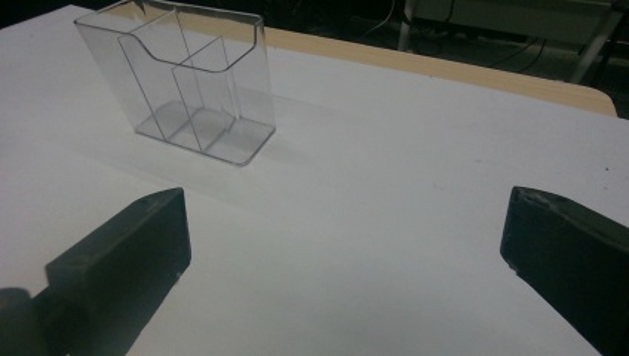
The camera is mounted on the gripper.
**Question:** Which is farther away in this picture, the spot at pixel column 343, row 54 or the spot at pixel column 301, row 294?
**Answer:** the spot at pixel column 343, row 54

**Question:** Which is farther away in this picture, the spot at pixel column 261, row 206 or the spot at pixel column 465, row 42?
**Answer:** the spot at pixel column 465, row 42

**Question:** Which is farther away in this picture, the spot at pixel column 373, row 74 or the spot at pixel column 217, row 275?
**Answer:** the spot at pixel column 373, row 74

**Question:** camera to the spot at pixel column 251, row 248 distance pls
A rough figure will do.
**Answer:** approximately 22cm

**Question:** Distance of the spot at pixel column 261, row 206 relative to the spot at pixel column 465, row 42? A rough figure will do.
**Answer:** approximately 202cm

